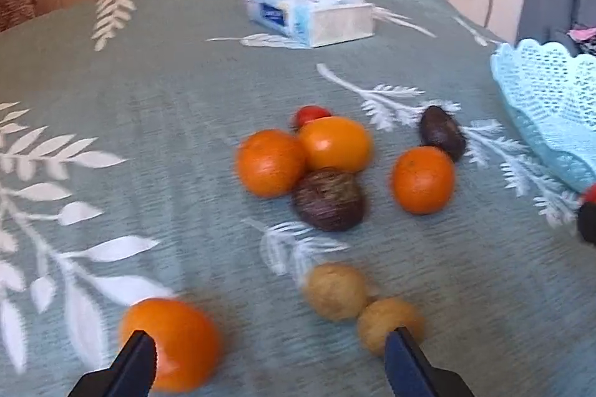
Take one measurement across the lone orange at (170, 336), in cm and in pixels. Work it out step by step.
Actual span ≈ 4.0 cm
Opposite edges: (144, 299), (205, 384)
Span in the image = √((205 − 144)² + (384 − 299)²) = 105 px
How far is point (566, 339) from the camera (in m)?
0.151
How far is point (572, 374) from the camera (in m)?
0.137
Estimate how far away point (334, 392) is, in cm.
14.5
